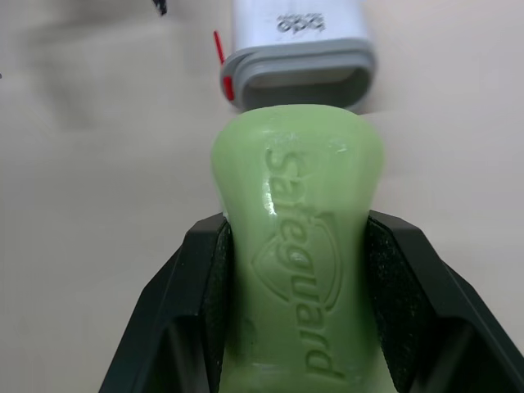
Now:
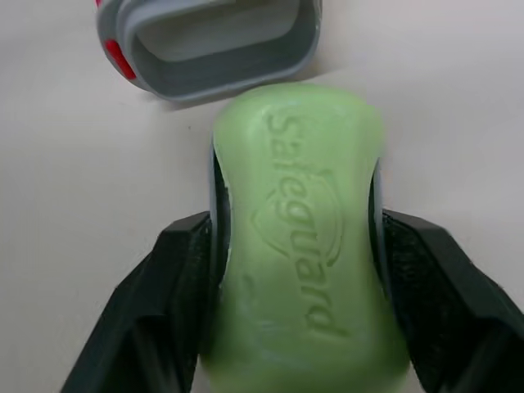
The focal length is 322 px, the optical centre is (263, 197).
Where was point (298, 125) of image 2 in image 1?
moved
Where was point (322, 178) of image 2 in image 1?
moved
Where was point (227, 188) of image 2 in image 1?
moved
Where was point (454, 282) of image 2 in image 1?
on the gripper
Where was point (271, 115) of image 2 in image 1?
moved
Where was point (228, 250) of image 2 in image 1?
moved
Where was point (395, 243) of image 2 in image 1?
on the gripper
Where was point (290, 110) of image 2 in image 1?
moved
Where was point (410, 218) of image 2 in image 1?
on the gripper
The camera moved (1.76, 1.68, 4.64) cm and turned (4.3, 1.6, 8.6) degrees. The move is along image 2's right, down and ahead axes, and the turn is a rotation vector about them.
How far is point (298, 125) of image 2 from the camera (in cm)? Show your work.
Match in image 1: it moved, so can't triangulate
Estimated depth: about 8.4 cm
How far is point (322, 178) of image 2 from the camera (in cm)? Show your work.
Match in image 1: it moved, so can't triangulate
Estimated depth: about 7.9 cm
